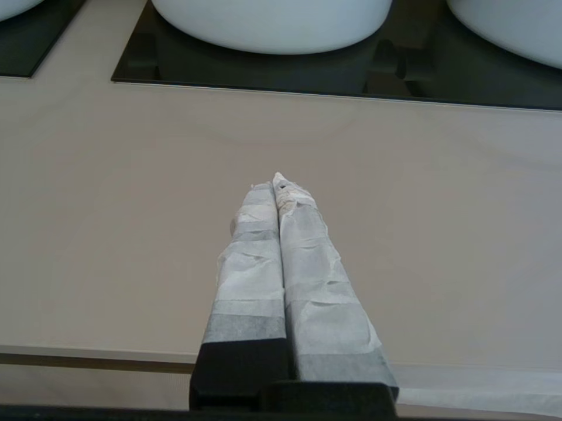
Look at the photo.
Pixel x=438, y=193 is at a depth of 320 millimeters.
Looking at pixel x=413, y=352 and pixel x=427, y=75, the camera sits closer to pixel x=413, y=352.
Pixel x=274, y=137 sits 341 millimeters from the camera.
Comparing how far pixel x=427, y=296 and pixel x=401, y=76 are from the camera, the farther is pixel x=401, y=76.
